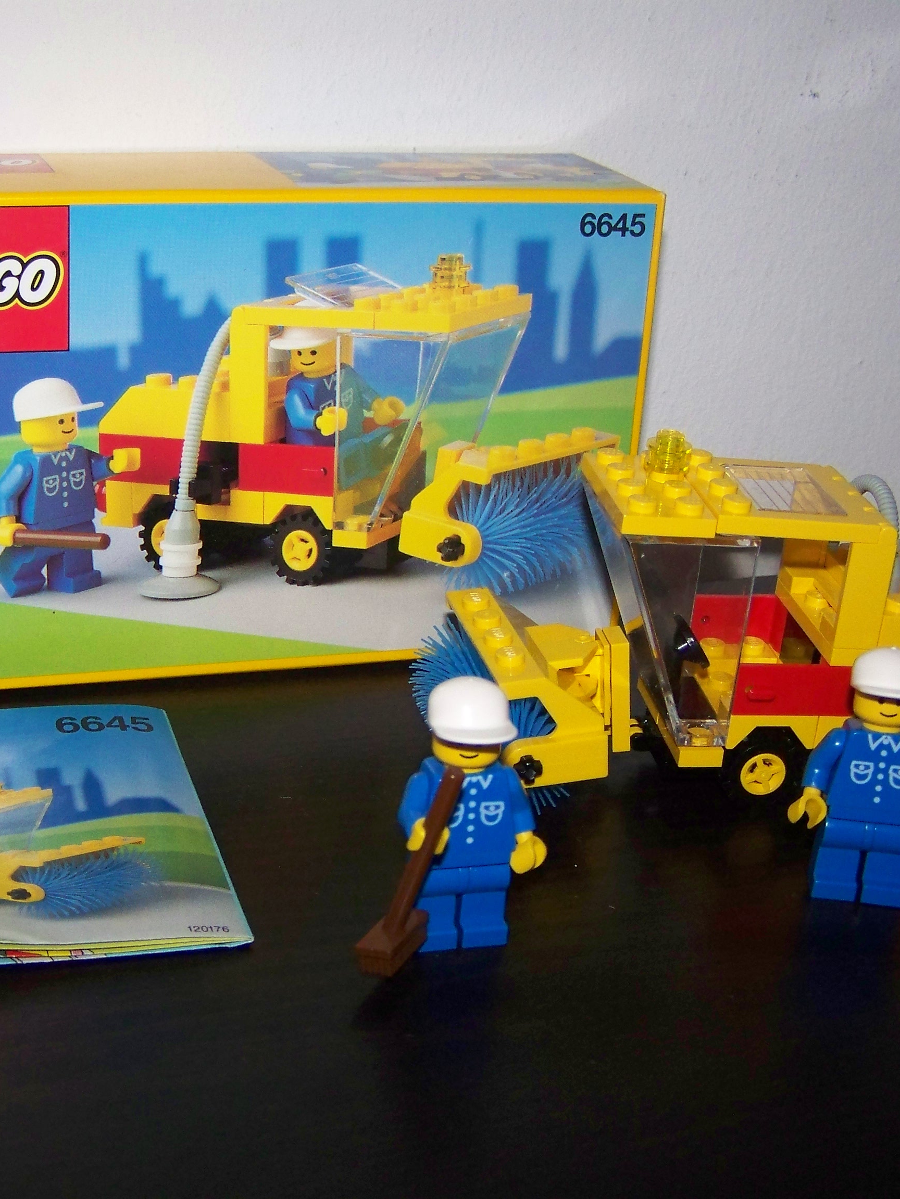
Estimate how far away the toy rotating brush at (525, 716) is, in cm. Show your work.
Edge pixels: (419, 647), (568, 793)
Real size parallel to the image plane ≈ 3.7 cm
Apparent size = √((568 − 419)² + (793 − 647)²) = 209 px
Focal length ≈ 1750 px
Distance from the camera = focal length × real size ÷ apparent size = 1750 × 3.7 ÷ 209 = 31.0 cm
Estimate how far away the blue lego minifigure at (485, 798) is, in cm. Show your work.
Edge pixels: (447, 679), (494, 945)
Real size parallel to the image plane ≈ 3.9 cm
Apparent size = √((494 − 447)² + (945 − 679)²) = 270 px
Distance from the camera = focal length × real size ÷ apparent size = 1750 × 3.9 ÷ 270 = 25.3 cm
